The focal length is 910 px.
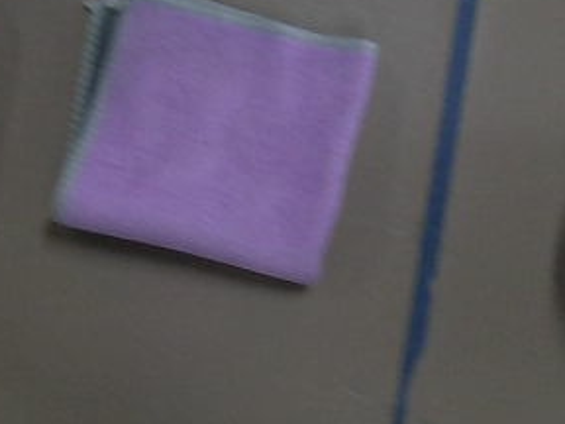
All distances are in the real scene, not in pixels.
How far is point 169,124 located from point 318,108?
7.1 cm

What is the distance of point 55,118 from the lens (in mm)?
435

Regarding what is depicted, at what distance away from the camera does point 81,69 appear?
1.440 ft

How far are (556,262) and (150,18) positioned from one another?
23.0cm

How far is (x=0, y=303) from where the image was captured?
421 mm

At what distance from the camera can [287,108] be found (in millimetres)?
438

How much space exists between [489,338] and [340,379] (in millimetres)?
76

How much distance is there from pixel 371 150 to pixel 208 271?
0.099 m

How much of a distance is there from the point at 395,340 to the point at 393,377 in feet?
0.060

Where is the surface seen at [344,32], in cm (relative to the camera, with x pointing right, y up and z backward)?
(2.9, 8.6, -45.9)

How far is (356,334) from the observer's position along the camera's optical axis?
444 millimetres

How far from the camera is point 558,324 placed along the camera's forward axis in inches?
18.07

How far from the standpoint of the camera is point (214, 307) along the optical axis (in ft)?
1.429

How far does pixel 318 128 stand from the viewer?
437 mm

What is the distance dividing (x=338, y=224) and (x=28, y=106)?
0.160m

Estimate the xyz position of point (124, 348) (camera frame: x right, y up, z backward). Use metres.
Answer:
(-0.076, -0.065, -0.427)

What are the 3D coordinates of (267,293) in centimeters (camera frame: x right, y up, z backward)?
(-0.7, -3.9, -44.0)

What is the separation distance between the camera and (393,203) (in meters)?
0.454

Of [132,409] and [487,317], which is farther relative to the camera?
[487,317]
